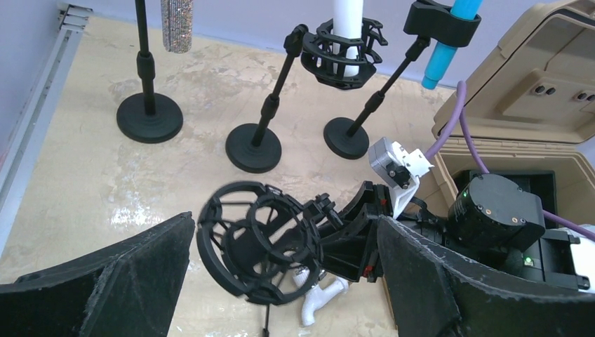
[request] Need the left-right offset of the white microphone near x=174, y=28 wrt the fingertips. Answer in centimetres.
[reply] left: 16.1 centimetres
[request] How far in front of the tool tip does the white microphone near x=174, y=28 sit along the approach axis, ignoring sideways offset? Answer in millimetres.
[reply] 325 millimetres
